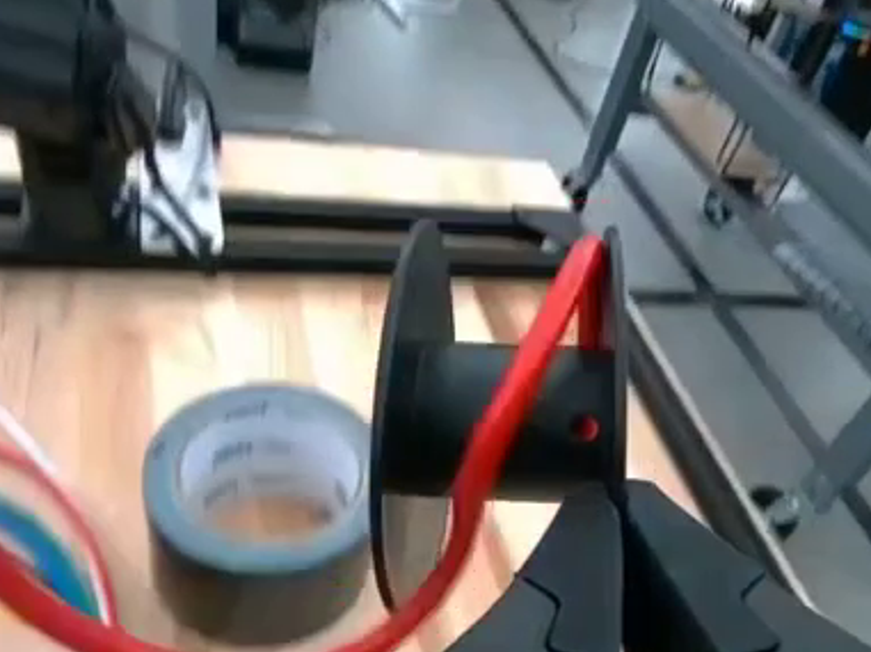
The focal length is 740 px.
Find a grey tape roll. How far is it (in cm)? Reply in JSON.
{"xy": [268, 440], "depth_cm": 36.9}
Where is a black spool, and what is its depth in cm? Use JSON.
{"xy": [437, 376], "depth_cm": 12.0}
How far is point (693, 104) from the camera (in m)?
1.931
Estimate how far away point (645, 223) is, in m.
2.338
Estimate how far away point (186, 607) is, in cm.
33.0
